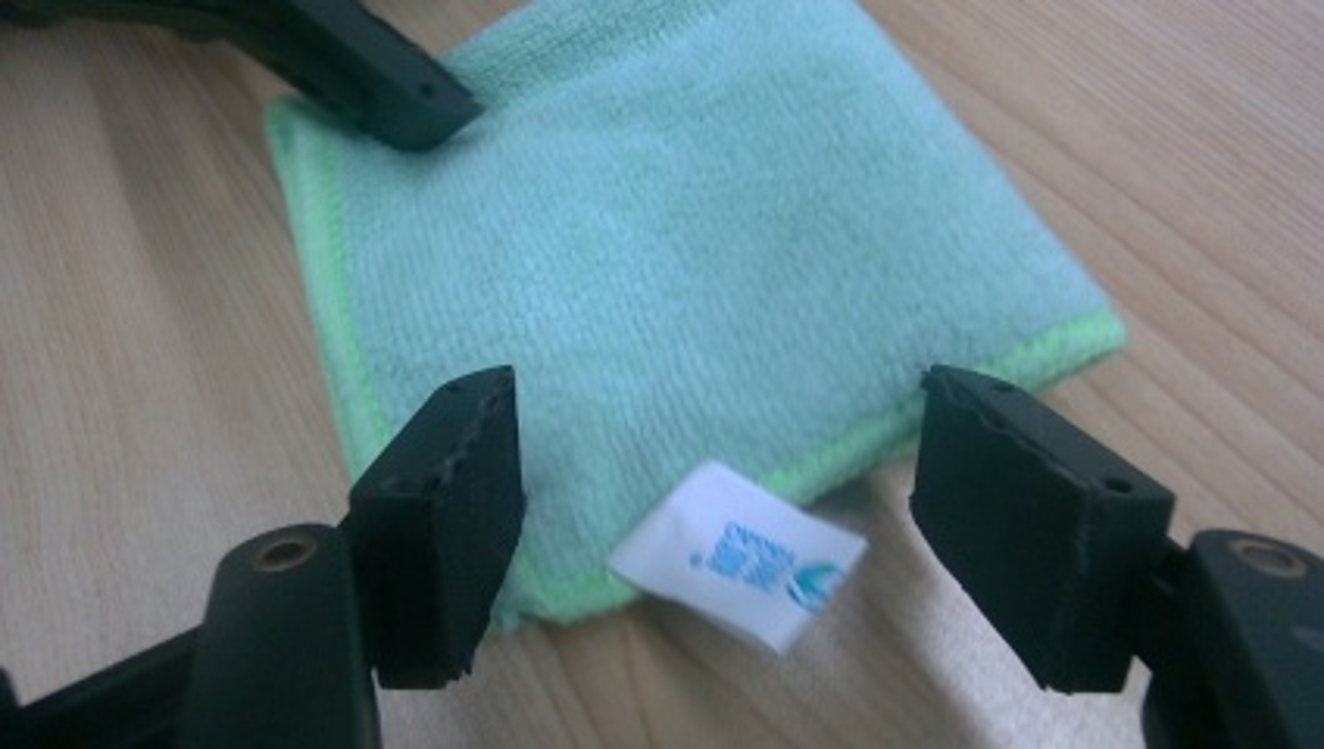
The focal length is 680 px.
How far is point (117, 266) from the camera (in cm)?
15.5
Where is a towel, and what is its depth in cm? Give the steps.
Location: (719, 232)
Edge pixels: (336, 410), (939, 101)
Apparent size = sqrt((939 - 336)**2 + (410 - 101)**2) = 678 px
Actual size ~ 11.8 cm
Distance from the camera = focal length * actual size / apparent size = 680 * 11.8 / 678 = 11.8 cm
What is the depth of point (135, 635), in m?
0.120
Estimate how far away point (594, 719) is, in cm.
10.9
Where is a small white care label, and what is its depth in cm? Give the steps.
Location: (722, 553)
Edge pixels: (654, 512), (823, 601)
Apparent size = sqrt((823 - 654)**2 + (601 - 512)**2) = 191 px
Actual size ~ 2.7 cm
Distance from the camera = focal length * actual size / apparent size = 680 * 2.7 / 191 = 9.6 cm
